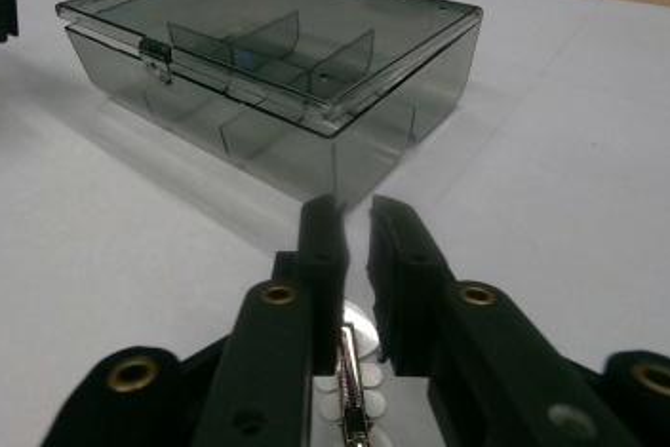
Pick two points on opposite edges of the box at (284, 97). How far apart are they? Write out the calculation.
True size ≈ 19.1 cm
Edges: (113, 97), (457, 97)
Size in the image = 457 - 113 = 344 px
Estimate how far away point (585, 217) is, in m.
0.167
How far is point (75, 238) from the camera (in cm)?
17.3
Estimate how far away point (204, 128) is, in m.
0.189
